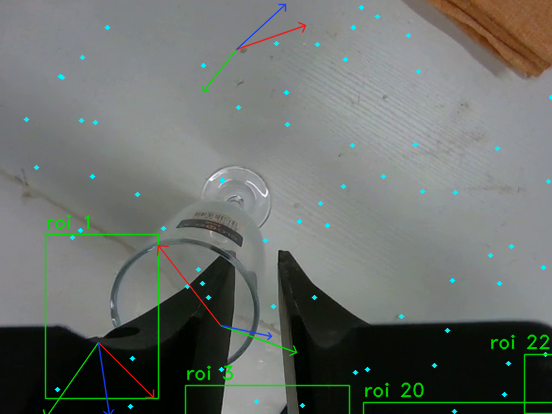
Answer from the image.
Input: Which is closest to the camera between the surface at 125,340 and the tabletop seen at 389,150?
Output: surface at 125,340
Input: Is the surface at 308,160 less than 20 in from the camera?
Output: yes
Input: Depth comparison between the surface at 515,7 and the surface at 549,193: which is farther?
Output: surface at 549,193
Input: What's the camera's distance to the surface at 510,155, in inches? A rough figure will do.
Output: 13
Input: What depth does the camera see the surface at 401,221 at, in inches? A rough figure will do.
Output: 14
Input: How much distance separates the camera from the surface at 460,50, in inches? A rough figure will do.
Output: 13
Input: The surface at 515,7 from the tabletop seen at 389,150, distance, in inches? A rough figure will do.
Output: 6
